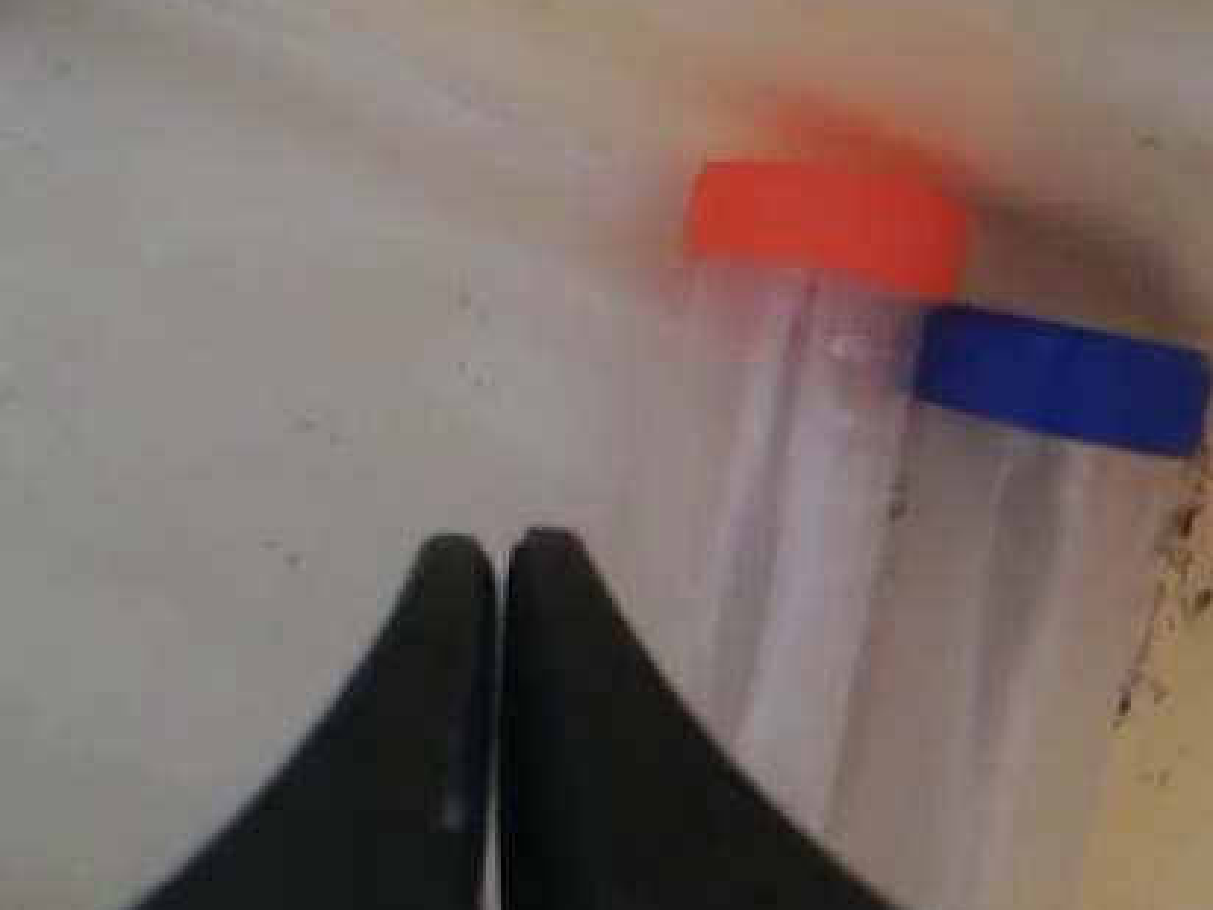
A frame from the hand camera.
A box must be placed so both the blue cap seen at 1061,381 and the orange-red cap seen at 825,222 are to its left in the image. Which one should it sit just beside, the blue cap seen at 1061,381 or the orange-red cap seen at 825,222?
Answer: The blue cap.
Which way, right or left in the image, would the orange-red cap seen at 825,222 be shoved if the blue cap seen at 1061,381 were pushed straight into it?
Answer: Left.
